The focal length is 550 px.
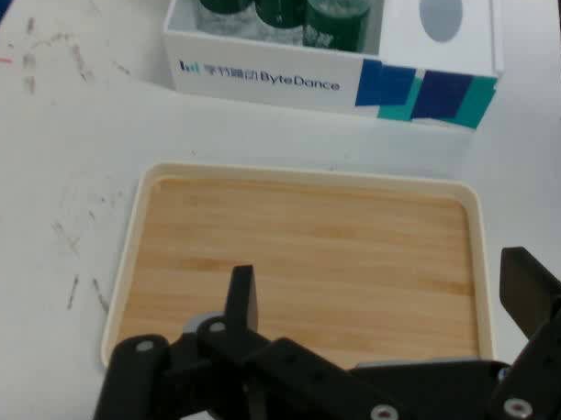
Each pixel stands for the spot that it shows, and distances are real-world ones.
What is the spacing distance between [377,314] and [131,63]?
354 mm

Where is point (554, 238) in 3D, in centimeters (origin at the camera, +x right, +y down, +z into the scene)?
(24.2, 2.6, 49.3)

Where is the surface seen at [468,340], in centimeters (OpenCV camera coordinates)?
(15.0, 10.4, 44.4)

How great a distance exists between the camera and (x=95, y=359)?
0.440m

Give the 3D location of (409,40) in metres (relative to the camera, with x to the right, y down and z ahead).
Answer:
(0.115, -0.150, 0.493)

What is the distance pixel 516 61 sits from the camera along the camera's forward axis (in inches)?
23.17

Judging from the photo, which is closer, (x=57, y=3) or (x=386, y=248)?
(x=386, y=248)

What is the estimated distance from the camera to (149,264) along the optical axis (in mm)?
471

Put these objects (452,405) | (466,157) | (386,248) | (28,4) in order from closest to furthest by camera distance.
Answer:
1. (452,405)
2. (386,248)
3. (466,157)
4. (28,4)

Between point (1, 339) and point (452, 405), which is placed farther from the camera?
point (1, 339)

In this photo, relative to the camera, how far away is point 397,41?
492 mm

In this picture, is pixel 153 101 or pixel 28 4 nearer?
pixel 153 101

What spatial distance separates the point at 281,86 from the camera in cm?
52.8

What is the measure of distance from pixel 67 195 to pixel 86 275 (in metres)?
0.082

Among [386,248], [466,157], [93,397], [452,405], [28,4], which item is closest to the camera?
[452,405]

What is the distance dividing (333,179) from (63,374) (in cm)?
27.3

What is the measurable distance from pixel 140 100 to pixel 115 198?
11.1 centimetres

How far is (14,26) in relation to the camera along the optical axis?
599 mm

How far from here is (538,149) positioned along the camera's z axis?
53.7 cm

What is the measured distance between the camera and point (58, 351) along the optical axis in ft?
1.454

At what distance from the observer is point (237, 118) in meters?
0.547

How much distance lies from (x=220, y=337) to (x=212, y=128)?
42.8 cm

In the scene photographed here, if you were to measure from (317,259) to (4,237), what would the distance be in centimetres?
27.1
